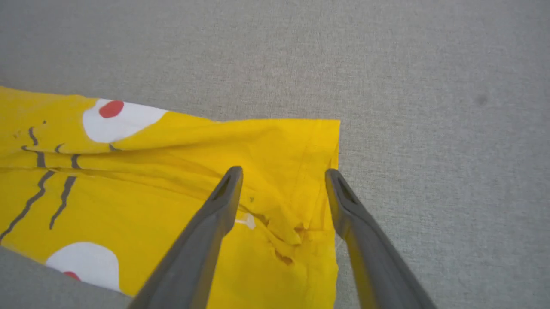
Input: How far into the scene is the garment seen at (172,180), counting from the camera?
Output: 6.5 in
Input: Can you tell me which is farther away, the spot at (100,245) or the spot at (214,299)?
Output: the spot at (100,245)
Input: The spot at (300,237) vs the spot at (130,159), which is nearer the lens?
Output: the spot at (300,237)
